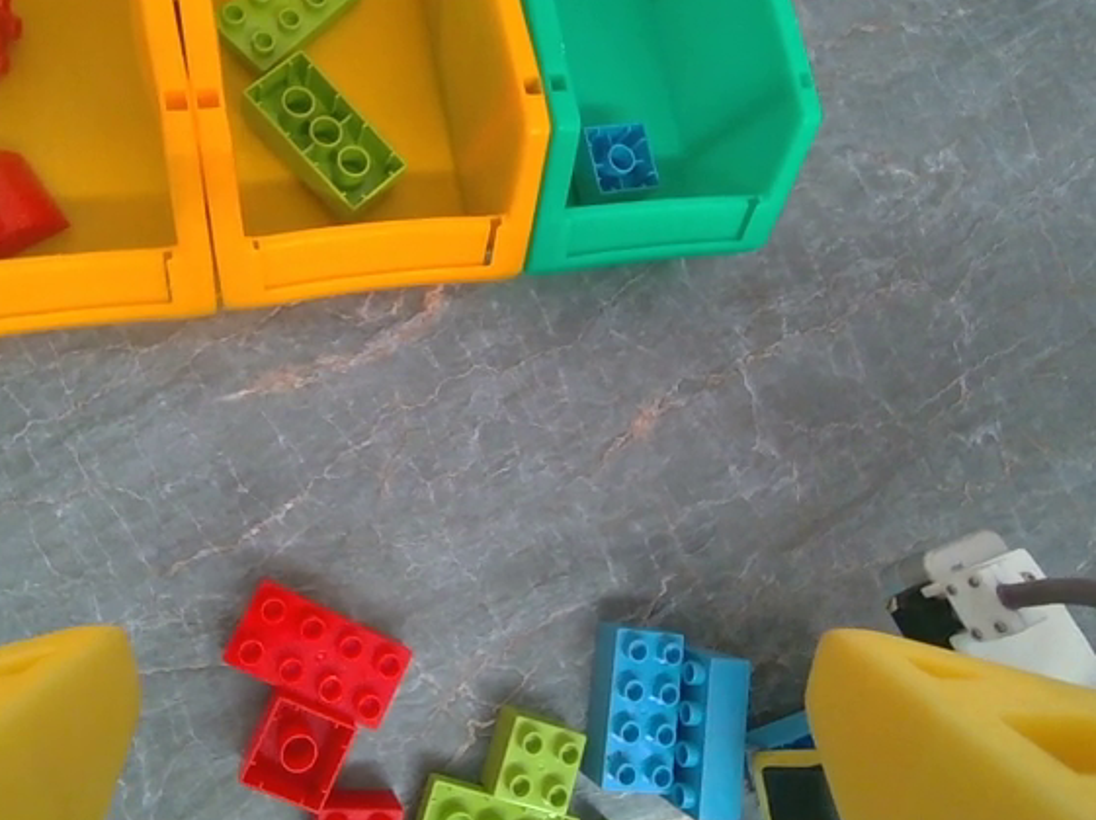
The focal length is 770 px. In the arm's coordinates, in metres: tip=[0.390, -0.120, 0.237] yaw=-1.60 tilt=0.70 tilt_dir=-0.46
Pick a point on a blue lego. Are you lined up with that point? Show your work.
Blue lego: at (633, 703)
Spot straight below the gripper: (293, 562)
Error right in the picture ~ 0.134 m
Error up in the picture ~ -0.059 m
Picture right, in the arm's axes = (cos(yaw), sin(yaw)) = (cos(-1.60), sin(-1.60)) = (-0.029, -1.000)
Picture up, in the arm's axes = (-sin(yaw), cos(yaw)) = (1.000, -0.029)
Move = error right * picture right + error up * picture up = 0.134 * (-0.029, -1.000) + (-0.059) * (1.000, -0.029) = (-0.063, -0.132) m
Target = tip + move = (0.390, -0.120) + (-0.063, -0.132) = (0.327, -0.252) m
Length of the move = sqrt((-0.063)**2 + (-0.132)**2) = 0.146 m
Lined up (within 0.02 m)? 0.146 >= 0.02, so no
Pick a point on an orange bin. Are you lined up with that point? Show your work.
Orange bin: at (434, 59)
Spot straight below the gripper: (293, 562)
Error right in the picture ~ 0.057 m
Error up in the picture ~ 0.222 m
Picture right, in the arm's axes = (cos(yaw), sin(yaw)) = (cos(-1.60), sin(-1.60)) = (-0.029, -1.000)
Picture up, in the arm's axes = (-sin(yaw), cos(yaw)) = (1.000, -0.029)
Move = error right * picture right + error up * picture up = 0.057 * (-0.029, -1.000) + 0.222 * (1.000, -0.029) = (0.220, -0.063) m
Target = tip + move = (0.390, -0.120) + (0.220, -0.063) = (0.610, -0.183) m
Length of the move = sqrt(0.220**2 + (-0.063)**2) = 0.229 m
Lined up (within 0.02 m)? 0.229 >= 0.02, so no
